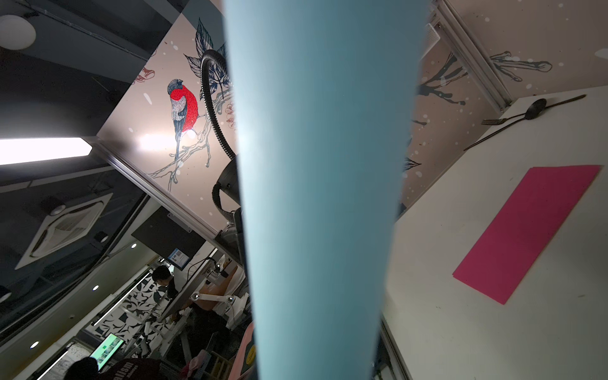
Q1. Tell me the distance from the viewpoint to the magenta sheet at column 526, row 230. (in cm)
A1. Approx. 41.0 centimetres.

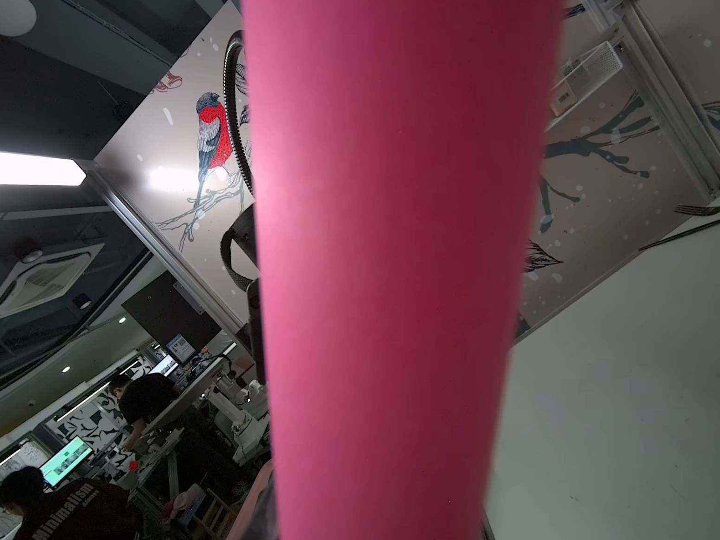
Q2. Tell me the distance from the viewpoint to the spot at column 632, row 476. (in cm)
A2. Approx. 39.9 centimetres.

